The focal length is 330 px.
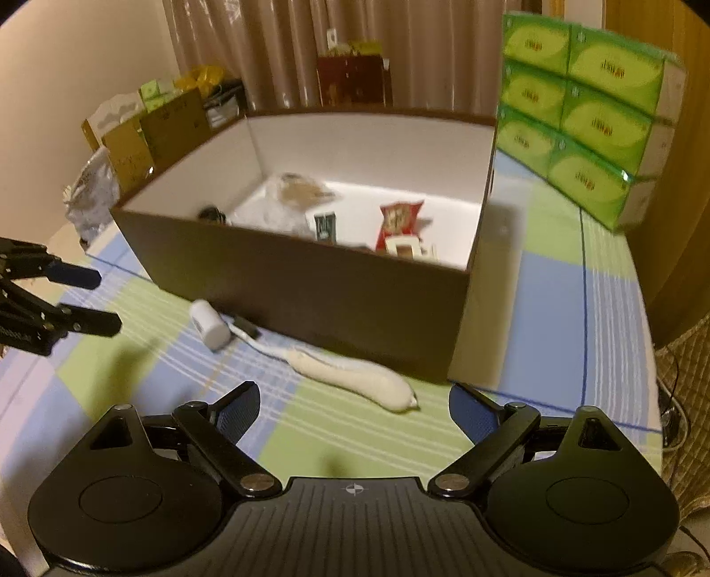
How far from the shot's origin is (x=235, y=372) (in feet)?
0.85

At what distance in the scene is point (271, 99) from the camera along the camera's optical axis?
1.24 meters

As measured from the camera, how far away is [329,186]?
0.43 m

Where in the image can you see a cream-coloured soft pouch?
[355,377]

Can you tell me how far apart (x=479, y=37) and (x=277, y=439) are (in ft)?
4.45

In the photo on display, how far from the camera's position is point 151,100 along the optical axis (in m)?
1.02

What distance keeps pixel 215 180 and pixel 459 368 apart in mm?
363

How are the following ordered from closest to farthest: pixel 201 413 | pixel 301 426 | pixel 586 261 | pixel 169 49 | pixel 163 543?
1. pixel 163 543
2. pixel 201 413
3. pixel 301 426
4. pixel 586 261
5. pixel 169 49

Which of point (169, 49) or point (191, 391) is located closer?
point (191, 391)

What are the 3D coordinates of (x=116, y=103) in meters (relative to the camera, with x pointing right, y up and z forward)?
(-1.033, 0.880, 0.970)

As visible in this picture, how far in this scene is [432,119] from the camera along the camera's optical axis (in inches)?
12.12

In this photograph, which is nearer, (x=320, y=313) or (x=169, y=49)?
(x=320, y=313)

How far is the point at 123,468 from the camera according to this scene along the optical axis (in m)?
0.05

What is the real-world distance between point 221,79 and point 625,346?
165.2 centimetres

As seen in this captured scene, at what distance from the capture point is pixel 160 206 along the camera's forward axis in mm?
316

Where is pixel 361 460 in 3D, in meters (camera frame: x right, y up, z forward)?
(0.006, -0.104, 0.204)

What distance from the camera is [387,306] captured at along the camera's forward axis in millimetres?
189

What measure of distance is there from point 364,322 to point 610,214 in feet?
1.12
